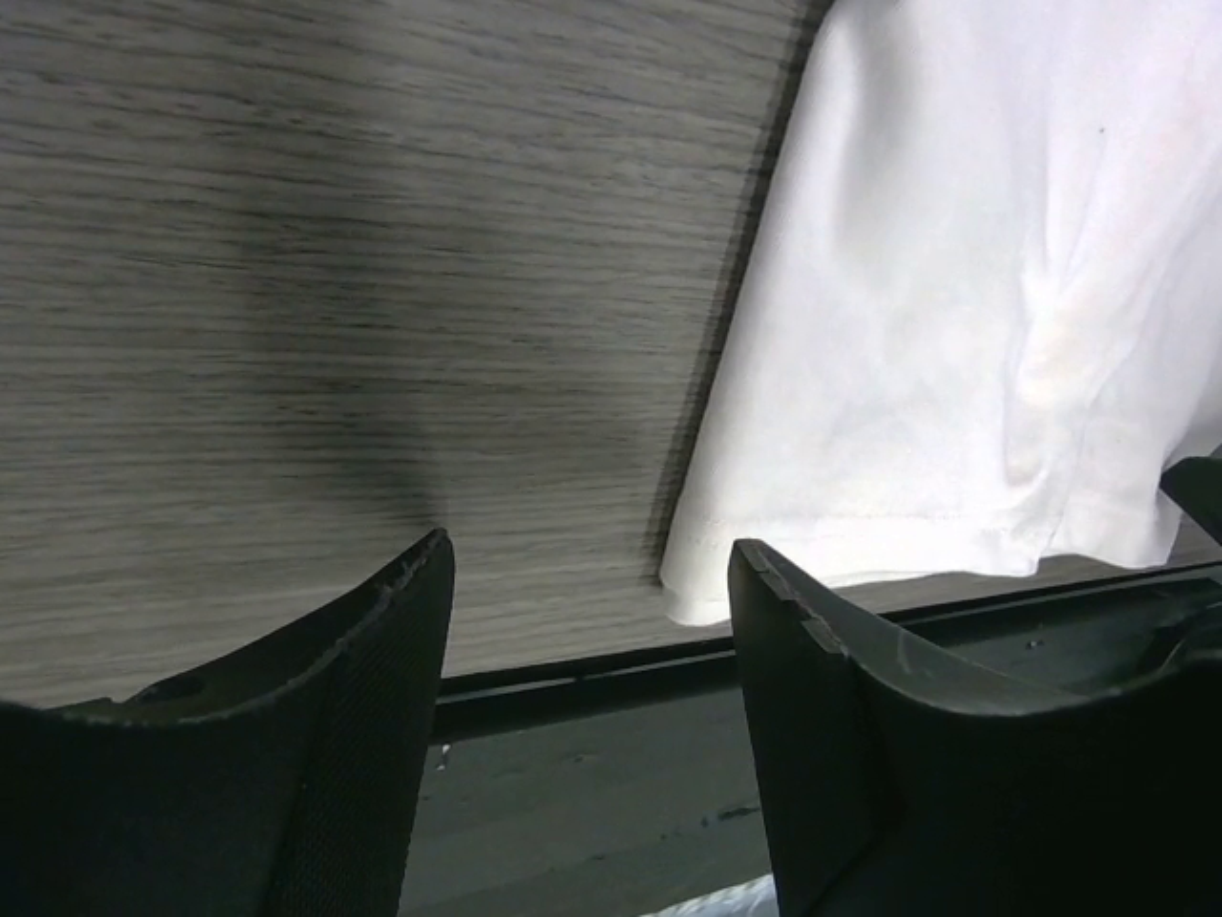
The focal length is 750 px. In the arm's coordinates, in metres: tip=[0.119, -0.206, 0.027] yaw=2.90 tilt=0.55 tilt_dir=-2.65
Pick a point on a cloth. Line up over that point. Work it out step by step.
Cloth: pixel (969, 367)
Where the gripper would land: (564, 511)
Gap right in the image: about 0.108 m
Gap up in the image: about 0.018 m
Image right, in the arm's axes = (cos(yaw), sin(yaw)) = (cos(2.90), sin(2.90)) = (-0.971, 0.239)
Image up, in the arm's axes = (-sin(yaw), cos(yaw)) = (-0.239, -0.971)
Move = gap right * image right + gap up * image up = 0.108 * (-0.971, 0.239) + 0.018 * (-0.239, -0.971) = (-0.109, 0.008) m
New position = tip + move = (0.119, -0.206) + (-0.109, 0.008) = (0.010, -0.198) m
Length of the move = sqrt((-0.109)^2 + 0.008^2) = 0.109 m
Lined up before moving (within 0.02 m)? 0.109 >= 0.02, so no
